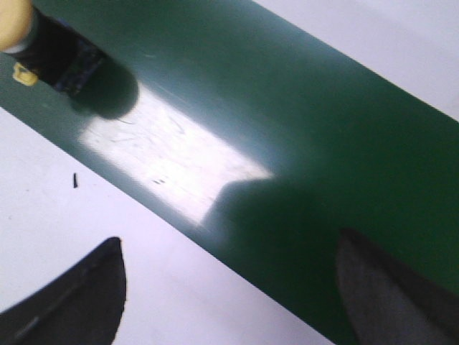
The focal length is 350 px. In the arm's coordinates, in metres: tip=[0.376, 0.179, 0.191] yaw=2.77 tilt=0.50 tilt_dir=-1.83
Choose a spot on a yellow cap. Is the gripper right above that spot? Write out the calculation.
Yellow cap: at (16, 12)
Where the gripper would land: (246, 239)
Gap right in the image ≈ -0.098 m
Gap up in the image ≈ 0.108 m
Image right, in the arm's axes = (cos(yaw), sin(yaw)) = (cos(2.77), sin(2.77)) = (-0.932, 0.363)
Image up, in the arm's axes = (-sin(yaw), cos(yaw)) = (-0.363, -0.932)
Move = gap right * image right + gap up * image up = -0.098 * (-0.932, 0.363) + 0.108 * (-0.363, -0.932) = (0.052, -0.136) m
Target = tip + move = (0.376, 0.179) + (0.052, -0.136) = (0.428, 0.043) m
Distance to move = sqrt(0.052^2 + (-0.136)^2) = 0.146 m
Lined up (within 0.02 m)? 0.146 >= 0.02, so no
